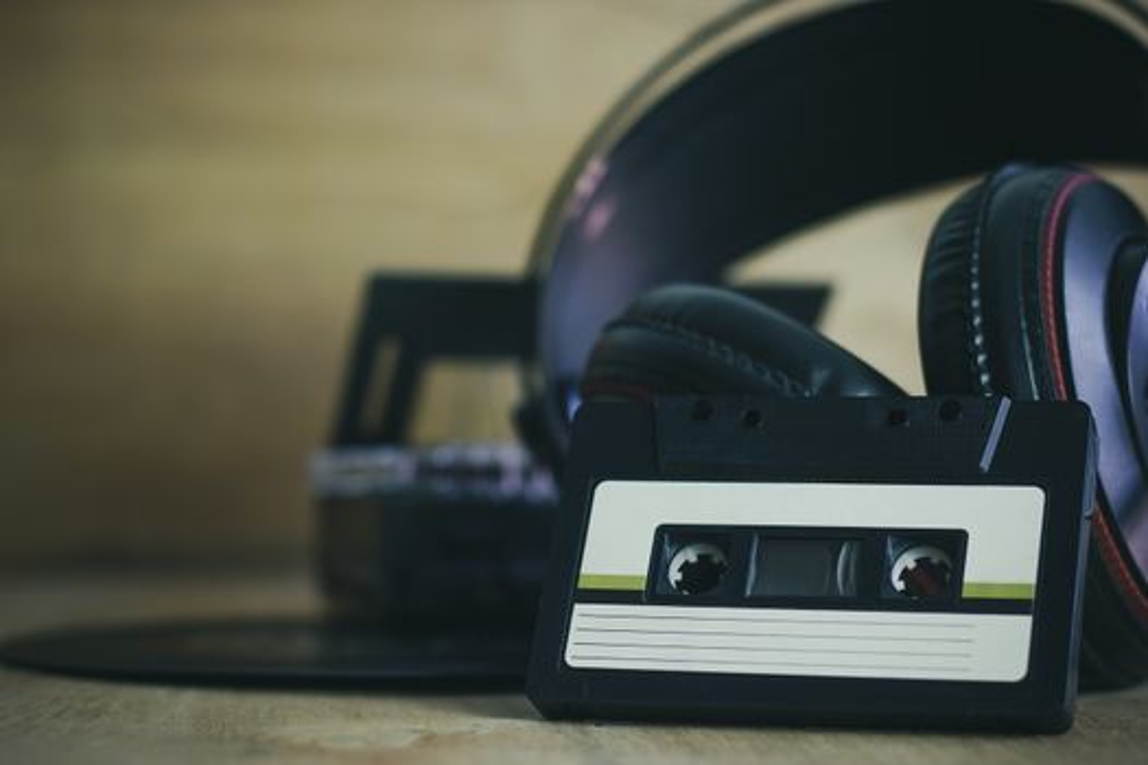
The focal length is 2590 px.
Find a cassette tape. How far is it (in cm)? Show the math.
Pixel: (821, 565)
Edge pixels: (549, 578), (1083, 551)
Apparent size = √((1083 − 549)² + (578 − 551)²) = 535 px
Real size ≈ 10.2 cm
Distance from the camera = focal length × real size ÷ apparent size = 2590 × 10.2 ÷ 535 = 49.4 cm
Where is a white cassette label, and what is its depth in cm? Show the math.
Pixel: (810, 626)
Edge pixels: (582, 586), (1033, 582)
Apparent size = √((1033 − 582)² + (586 − 582)²) = 451 px
Real size ≈ 8.6 cm
Distance from the camera = focal length × real size ÷ apparent size = 2590 × 8.6 ÷ 451 = 49.4 cm
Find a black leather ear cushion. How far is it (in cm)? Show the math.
Pixel: (720, 350)
Edge pixels: (598, 342), (899, 390)
Apparent size = √((899 − 598)² + (390 − 342)²) = 305 px
Real size ≈ 6.2 cm
Distance from the camera = focal length × real size ÷ apparent size = 2590 × 6.2 ÷ 305 = 52.6 cm
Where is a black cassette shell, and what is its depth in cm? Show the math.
Pixel: (829, 460)
Edge pixels: (549, 569), (1087, 530)
Apparent size = √((1087 − 549)² + (569 − 530)²) = 539 px
Real size ≈ 10.3 cm
Distance from the camera = focal length × real size ÷ apparent size = 2590 × 10.3 ÷ 539 = 49.5 cm
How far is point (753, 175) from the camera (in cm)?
68.9
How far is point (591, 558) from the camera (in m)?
0.510
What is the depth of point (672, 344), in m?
0.530
